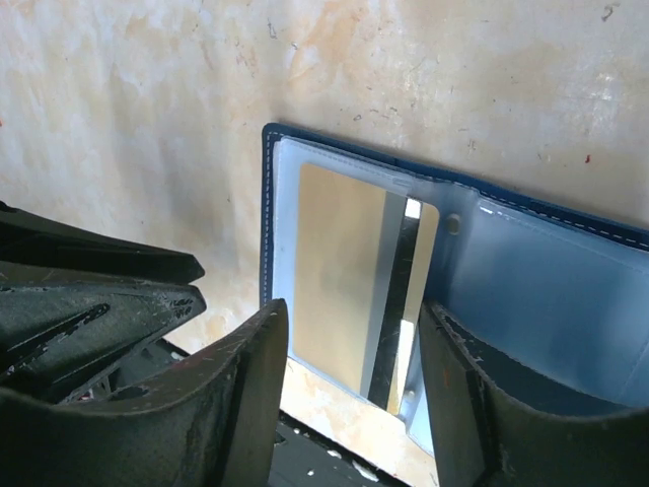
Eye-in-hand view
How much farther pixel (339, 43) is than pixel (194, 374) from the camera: 5.8cm.
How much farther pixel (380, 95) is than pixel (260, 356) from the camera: 3.6cm.
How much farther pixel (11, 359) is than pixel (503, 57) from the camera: 5.6cm.
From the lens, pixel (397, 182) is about 13.9cm away.
